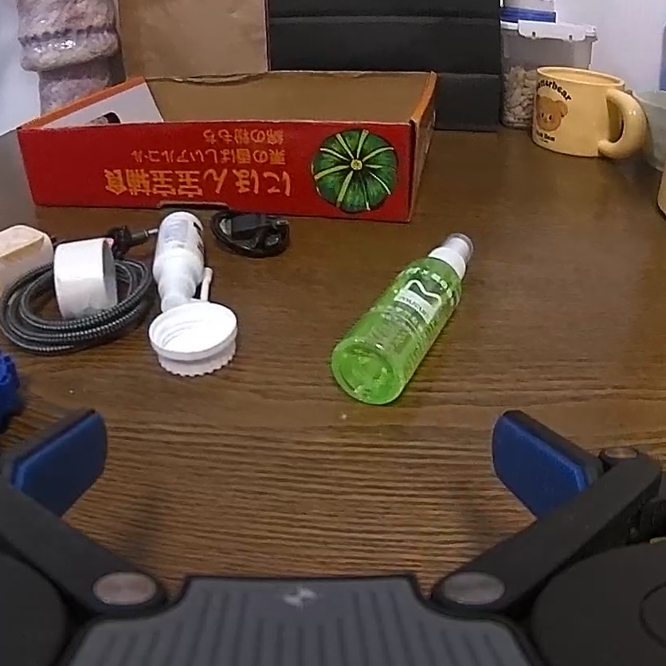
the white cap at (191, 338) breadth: 40 mm
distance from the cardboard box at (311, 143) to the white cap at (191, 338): 183 mm
